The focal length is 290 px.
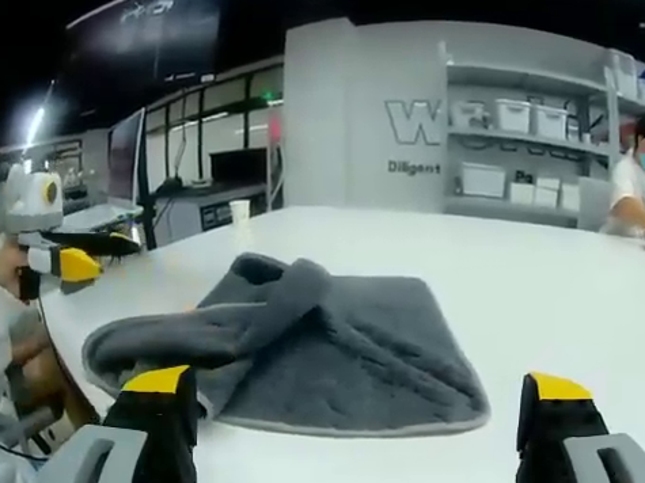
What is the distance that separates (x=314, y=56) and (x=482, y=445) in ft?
10.79

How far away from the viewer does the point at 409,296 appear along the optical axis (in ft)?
1.39

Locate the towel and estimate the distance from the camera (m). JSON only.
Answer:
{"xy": [307, 341], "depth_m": 0.322}

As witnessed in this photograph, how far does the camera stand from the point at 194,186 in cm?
291.4

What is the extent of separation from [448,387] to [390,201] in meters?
2.77

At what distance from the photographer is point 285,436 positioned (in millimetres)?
195

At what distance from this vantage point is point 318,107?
277.6cm

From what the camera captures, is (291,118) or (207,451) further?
(291,118)

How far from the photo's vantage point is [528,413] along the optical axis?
66 mm

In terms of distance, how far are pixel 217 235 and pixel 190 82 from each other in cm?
46.6

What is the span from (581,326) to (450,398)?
271 mm

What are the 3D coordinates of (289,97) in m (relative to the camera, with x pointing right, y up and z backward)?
(-0.382, 1.570, -2.838)

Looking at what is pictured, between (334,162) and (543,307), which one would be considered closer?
(543,307)

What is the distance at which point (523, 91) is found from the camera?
2.00 m

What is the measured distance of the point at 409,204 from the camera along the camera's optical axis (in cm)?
281.0

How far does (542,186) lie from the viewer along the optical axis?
6.243 feet

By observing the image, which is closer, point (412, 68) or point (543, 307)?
point (543, 307)

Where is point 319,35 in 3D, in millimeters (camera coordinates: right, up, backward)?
(-86, 2234, -2542)
